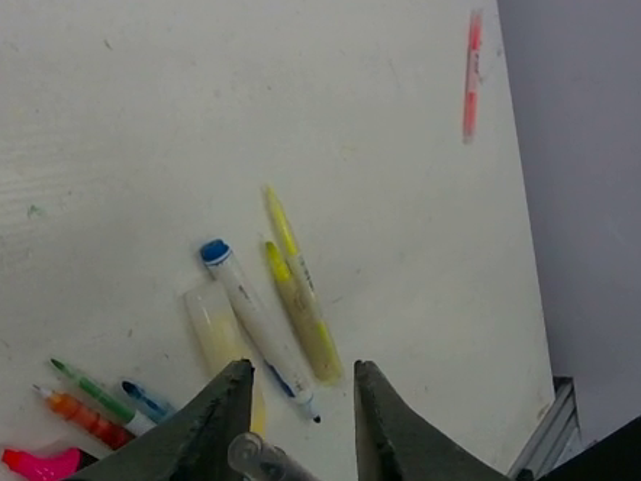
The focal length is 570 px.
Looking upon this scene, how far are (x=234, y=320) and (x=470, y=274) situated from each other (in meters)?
0.32

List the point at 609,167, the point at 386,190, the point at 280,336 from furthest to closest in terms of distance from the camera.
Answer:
the point at 609,167
the point at 386,190
the point at 280,336

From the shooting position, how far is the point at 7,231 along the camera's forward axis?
23.3cm

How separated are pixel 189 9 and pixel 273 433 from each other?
0.28 meters

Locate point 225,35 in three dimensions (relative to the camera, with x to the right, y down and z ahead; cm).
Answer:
(-5.4, -11.7, 33.3)

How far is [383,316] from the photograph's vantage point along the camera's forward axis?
1.423ft

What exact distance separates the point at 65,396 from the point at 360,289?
0.740 feet

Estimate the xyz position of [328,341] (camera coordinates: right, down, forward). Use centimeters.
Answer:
(0.5, 6.6, 36.7)

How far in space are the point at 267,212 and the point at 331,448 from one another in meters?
0.27

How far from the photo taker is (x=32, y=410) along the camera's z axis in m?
0.23

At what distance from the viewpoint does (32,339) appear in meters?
0.24

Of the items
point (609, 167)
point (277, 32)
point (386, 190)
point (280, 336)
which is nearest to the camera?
point (280, 336)

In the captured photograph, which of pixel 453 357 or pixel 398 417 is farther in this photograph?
pixel 453 357

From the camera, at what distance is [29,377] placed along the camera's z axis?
23.3cm

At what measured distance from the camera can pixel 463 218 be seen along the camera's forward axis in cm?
55.3

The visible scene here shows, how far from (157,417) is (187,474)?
8.20 inches

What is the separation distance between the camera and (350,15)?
432 millimetres

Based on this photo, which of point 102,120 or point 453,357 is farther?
point 453,357

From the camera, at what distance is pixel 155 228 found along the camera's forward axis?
0.939 ft

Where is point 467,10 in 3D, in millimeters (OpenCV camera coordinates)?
(154, -239, 595)

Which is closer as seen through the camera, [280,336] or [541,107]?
[280,336]

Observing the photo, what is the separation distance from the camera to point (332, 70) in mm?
410

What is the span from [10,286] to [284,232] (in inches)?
6.24
